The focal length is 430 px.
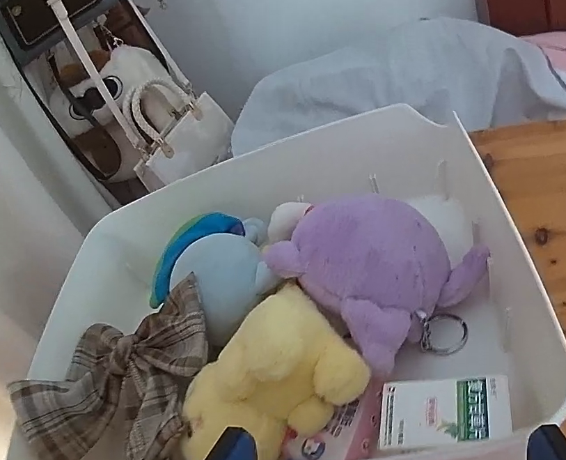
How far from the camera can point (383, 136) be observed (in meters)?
0.296

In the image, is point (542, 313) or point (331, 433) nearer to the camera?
point (542, 313)

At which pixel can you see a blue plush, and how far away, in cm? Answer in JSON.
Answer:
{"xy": [220, 264], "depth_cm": 26.4}

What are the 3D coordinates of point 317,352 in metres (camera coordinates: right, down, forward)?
(0.015, 0.055, 0.190)

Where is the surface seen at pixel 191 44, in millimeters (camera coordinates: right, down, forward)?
(-230, -432, 927)

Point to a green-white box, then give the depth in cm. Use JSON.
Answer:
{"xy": [446, 403], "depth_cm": 16.6}

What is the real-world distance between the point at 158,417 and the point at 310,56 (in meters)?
0.866

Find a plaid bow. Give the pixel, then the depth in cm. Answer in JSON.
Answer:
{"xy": [122, 382], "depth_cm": 25.3}

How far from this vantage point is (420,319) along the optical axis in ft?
0.698

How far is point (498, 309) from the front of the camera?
0.709 feet

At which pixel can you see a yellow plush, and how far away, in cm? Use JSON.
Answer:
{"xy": [276, 376], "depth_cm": 18.8}

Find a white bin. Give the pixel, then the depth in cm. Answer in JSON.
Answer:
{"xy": [533, 306], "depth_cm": 14.5}

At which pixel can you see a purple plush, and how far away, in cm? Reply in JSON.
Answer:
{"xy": [373, 250], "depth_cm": 21.8}

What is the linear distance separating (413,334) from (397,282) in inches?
1.20

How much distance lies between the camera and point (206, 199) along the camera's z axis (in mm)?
338

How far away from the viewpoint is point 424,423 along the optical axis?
165 millimetres

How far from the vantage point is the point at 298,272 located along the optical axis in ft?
0.754

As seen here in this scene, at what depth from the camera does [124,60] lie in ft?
2.161

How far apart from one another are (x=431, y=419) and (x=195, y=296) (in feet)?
0.491

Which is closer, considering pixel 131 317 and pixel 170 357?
pixel 170 357

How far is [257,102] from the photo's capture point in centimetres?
71.7

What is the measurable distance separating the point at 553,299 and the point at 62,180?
64.5cm

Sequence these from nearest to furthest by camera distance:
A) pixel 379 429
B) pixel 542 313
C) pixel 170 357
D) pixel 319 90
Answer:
pixel 542 313 < pixel 379 429 < pixel 170 357 < pixel 319 90
